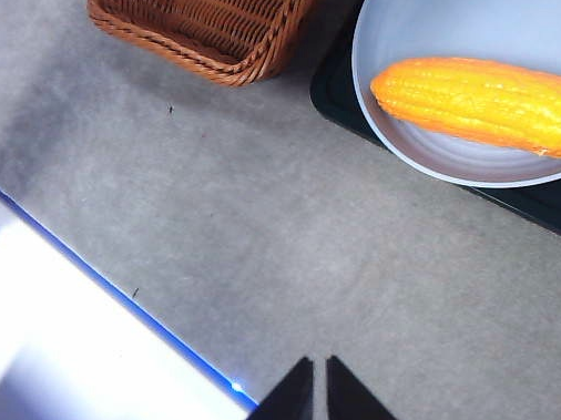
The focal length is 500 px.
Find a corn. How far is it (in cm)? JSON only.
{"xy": [489, 102], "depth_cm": 28.4}
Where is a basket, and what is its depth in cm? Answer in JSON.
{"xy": [231, 36], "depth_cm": 40.8}
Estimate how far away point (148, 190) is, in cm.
42.4
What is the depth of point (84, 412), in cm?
39.8
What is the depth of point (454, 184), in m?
0.33
